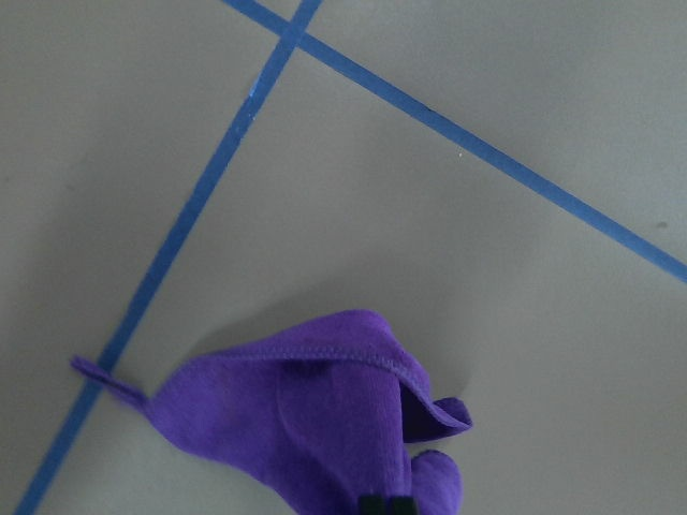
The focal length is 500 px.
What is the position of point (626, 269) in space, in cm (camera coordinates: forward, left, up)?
(31.8, -18.0, -0.9)

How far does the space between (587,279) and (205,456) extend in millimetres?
254

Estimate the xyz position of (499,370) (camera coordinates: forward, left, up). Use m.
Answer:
(0.308, -0.096, -0.071)

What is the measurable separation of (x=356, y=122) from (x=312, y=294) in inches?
4.13

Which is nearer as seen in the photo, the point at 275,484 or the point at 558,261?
the point at 275,484

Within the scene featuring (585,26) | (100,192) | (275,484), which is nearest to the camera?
(275,484)

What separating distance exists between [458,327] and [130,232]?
200 mm

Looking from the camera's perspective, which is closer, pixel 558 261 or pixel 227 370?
pixel 227 370

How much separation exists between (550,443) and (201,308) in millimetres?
232

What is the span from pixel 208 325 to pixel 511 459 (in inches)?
8.03

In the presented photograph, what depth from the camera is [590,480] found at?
1.043 feet

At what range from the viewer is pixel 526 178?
0.308 m

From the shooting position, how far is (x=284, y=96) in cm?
28.9

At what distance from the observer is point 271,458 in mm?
260

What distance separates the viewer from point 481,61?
0.303m

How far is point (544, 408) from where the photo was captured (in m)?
0.313

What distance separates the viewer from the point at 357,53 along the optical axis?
11.55 inches

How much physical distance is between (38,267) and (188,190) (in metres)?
0.092

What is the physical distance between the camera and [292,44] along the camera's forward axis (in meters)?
0.288

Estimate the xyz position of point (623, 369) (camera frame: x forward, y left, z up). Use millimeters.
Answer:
(319, -179, -73)

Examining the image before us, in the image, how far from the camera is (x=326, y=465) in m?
0.224

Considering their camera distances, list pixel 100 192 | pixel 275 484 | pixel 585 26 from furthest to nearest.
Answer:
1. pixel 585 26
2. pixel 100 192
3. pixel 275 484

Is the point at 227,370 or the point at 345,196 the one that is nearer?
the point at 227,370
